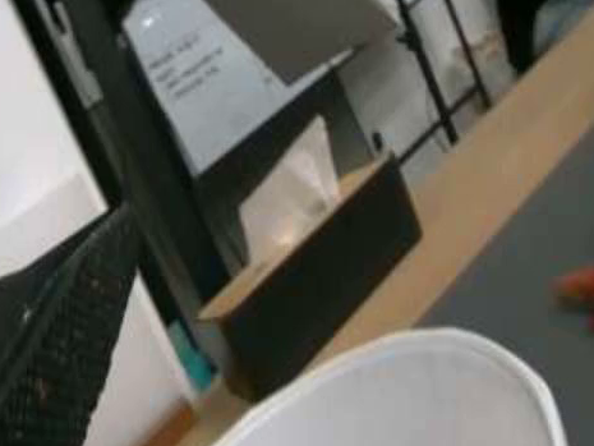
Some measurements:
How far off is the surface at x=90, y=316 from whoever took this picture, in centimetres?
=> 9.7cm.
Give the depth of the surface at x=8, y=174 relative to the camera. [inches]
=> 26.3in.
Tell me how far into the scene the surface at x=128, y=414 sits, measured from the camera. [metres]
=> 0.679m.
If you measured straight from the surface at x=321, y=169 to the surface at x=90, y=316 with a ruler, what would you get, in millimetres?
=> 576mm.
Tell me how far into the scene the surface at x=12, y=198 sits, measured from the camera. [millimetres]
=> 668mm.
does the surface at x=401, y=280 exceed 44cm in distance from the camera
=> Yep.
